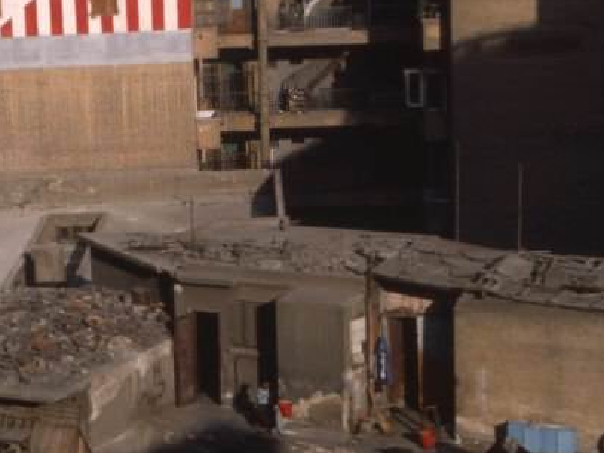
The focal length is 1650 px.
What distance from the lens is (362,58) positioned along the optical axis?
145ft

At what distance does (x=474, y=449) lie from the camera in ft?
78.0

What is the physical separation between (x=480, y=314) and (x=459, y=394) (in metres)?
1.25

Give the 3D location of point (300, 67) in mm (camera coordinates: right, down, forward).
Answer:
(-33, -4250, 44348)

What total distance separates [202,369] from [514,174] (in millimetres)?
15889

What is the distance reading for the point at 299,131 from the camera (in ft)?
146

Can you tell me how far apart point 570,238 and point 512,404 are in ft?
55.3

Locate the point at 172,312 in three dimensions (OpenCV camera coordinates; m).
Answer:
(-1.99, 1.33, 25.62)

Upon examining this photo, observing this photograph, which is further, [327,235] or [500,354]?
[327,235]

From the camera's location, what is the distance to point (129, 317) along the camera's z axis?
84.0 ft

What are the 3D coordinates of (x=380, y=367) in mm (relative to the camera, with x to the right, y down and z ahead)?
(1138, 2058, 24656)

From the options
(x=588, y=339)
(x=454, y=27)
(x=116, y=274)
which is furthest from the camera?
(x=454, y=27)

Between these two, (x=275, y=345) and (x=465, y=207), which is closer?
(x=275, y=345)

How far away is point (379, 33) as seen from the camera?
141 feet

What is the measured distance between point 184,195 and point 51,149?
3714mm

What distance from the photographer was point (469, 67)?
39.6 m

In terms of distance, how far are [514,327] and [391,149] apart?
21.6 metres

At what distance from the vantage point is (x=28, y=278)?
33.0 meters

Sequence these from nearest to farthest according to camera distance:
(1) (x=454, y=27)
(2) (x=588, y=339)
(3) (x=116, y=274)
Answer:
(2) (x=588, y=339)
(3) (x=116, y=274)
(1) (x=454, y=27)

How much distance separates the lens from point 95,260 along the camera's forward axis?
28.1 metres

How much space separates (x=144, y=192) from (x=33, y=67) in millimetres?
4297

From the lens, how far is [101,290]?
27253mm
